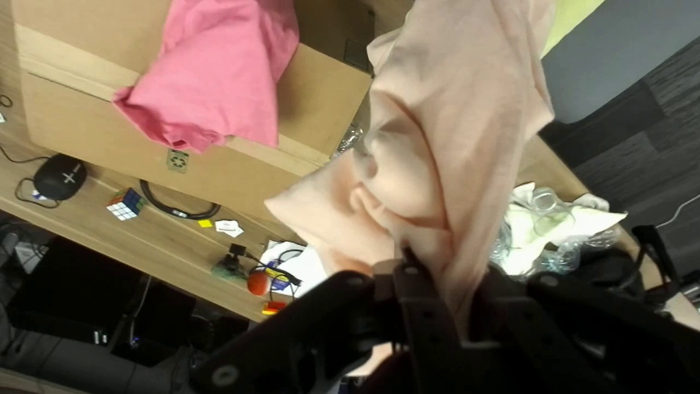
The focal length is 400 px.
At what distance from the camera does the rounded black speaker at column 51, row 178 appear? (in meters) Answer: 0.972
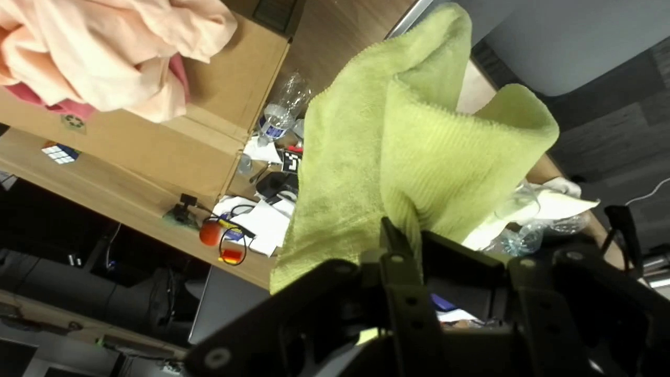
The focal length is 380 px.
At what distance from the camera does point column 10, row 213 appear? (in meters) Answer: 2.094
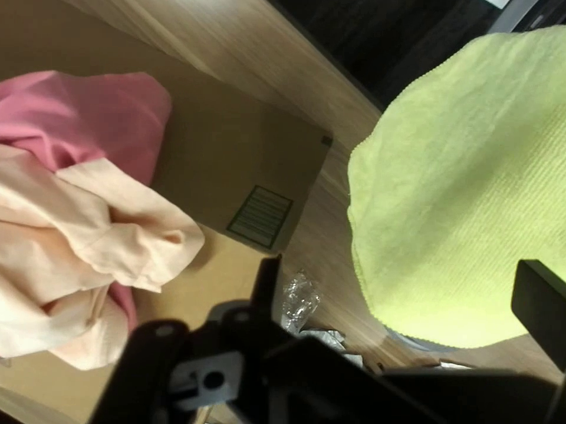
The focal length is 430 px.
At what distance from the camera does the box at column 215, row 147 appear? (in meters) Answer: 0.416
